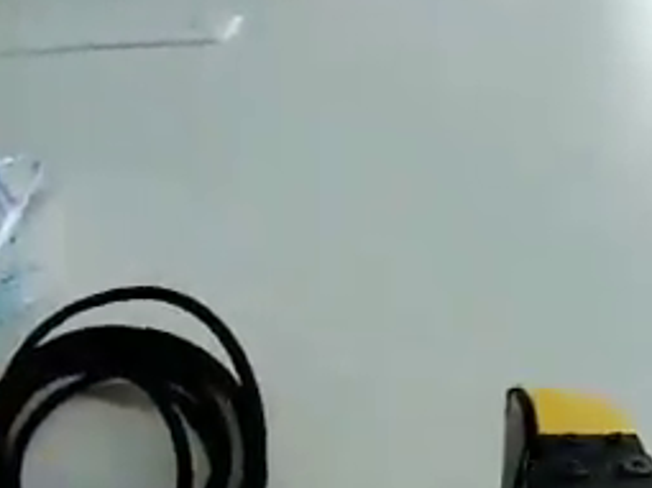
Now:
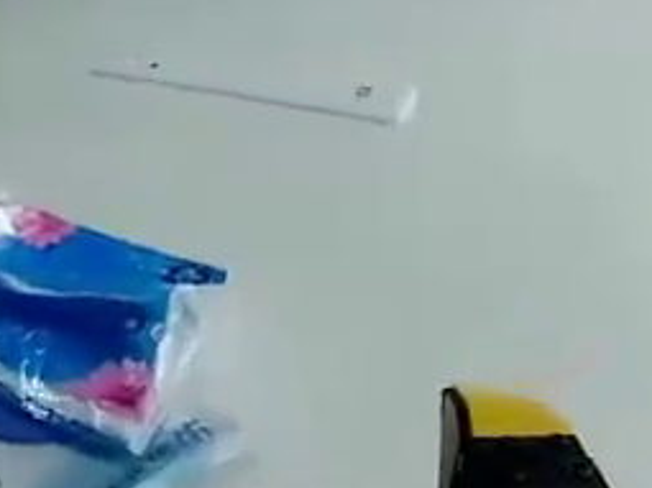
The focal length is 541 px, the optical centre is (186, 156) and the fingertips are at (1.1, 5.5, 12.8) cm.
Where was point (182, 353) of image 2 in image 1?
[1, 219]
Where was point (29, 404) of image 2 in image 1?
out of view
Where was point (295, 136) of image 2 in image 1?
[134, 65]
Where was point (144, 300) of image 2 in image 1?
out of view
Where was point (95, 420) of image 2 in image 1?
out of view
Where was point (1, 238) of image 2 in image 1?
out of view
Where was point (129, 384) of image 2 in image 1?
out of view
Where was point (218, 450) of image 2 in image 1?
[28, 289]
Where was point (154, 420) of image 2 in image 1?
out of view
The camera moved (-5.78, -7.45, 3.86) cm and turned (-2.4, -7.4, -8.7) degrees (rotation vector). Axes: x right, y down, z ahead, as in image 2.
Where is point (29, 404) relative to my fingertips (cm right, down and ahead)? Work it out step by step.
Same point in image 1: out of view, so can't triangulate
Depth by eye ≈ 20.6 cm
Right of the camera ≈ -6.7 cm
Down from the camera ≈ 10.6 cm
Offset = (right, down, depth) - fingertips = (-6.7, 10.6, 20.6) - (1.1, 5.5, 12.8) = (-7.8, 5.1, 7.8) cm
Between the fingers? no
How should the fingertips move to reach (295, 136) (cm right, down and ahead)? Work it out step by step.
Same point in image 1: (134, 65)
Lens distortion: small
Corrected for the turn = (134, 65) rotated by (2.4, 7.4, 8.7) degrees = (220, 40)
Parallax in y = 40 - 136 = -96 px
Pixels from centre = 40 - 156 = -116 px
Depth = (focal length · move down - pixels from centre · move ahead) / parallax = (541 · (-7.45) - (-116) · 3.86) / (-96) = (-4030.45 - (-447.76)) / (-96) = -3582.69 / (-96) = 37.3 cm
Right of the camera = (x - centre x) · depth / focal length = (295 - 186) · 37.3 / 541 = 7.5 cm
Down from the camera = (y - centre y) · depth / focal length = (136 - 156) · 37.3 / 541 = -1.4 cm
Offset = (right, down, depth) - fingertips = (7.5, -1.4, 37.3) - (1.1, 5.5, 12.8) = (6.4, -6.9, 24.5) cm
Between the fingers? no
